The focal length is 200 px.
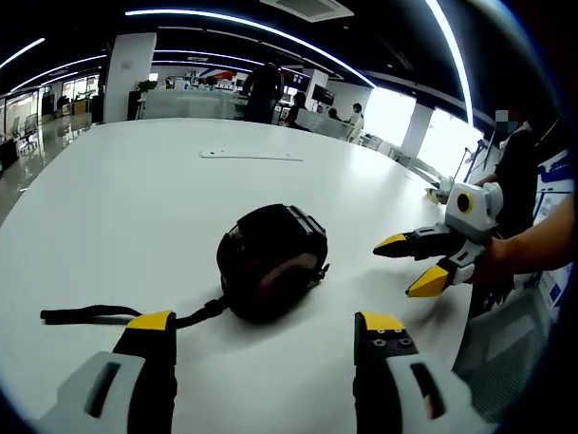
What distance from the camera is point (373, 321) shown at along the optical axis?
3.18 inches

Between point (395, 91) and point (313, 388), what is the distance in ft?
22.228

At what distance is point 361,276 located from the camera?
231mm

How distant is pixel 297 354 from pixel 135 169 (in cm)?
39.2

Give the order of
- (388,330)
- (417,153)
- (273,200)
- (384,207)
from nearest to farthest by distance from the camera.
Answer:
1. (388,330)
2. (273,200)
3. (384,207)
4. (417,153)

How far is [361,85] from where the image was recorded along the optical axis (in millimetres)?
5399

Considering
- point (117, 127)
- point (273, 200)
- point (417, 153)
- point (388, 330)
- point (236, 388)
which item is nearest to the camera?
point (388, 330)

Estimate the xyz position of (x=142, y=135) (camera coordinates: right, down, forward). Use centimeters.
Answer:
(-45.1, -26.5, 46.7)

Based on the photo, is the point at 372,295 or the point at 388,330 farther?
the point at 372,295

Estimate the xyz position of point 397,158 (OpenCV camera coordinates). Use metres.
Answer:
(3.084, -1.682, 4.931)

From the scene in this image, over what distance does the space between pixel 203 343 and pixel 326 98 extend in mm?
4601

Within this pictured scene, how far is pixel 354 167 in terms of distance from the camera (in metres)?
0.733

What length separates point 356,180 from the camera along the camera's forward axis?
0.582 m

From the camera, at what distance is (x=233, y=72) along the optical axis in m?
5.107

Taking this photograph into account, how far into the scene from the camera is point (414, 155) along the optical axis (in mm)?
4650

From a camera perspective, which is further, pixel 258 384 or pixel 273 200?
pixel 273 200

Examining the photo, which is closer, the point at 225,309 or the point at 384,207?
the point at 225,309

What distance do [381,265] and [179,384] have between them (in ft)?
0.904

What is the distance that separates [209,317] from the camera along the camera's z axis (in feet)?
0.452

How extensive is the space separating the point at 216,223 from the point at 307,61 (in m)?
6.975

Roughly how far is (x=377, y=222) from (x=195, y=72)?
22.826 ft

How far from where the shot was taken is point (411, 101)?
4320mm

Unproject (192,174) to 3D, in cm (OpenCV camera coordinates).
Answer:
(-17.4, -7.9, 32.7)
